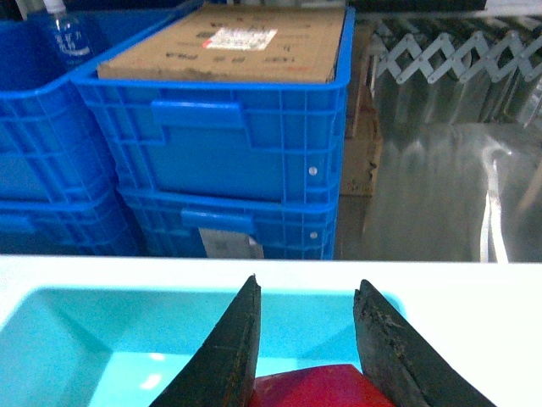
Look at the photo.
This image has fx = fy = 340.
- depth from camera for the red block at pixel [312, 388]
Answer in cm. Just the number.
= 7.7
- Can you see whether the spot at [176, 29] or the blue box at pixel [75, 339] is farther from the camera?
= spot at [176, 29]
- When you look at this picture and think about how far things are from the camera, which would you say is nearer, the spot at [151, 133] or the spot at [51, 38]?
= spot at [151, 133]
- Is the spot at [58, 340] or is the spot at [327, 66] the farther one from the camera?
= spot at [327, 66]
- how far the spot at [107, 82] from the blue box at pixel [75, 339]
Answer in cm. Just the number.
= 27.1
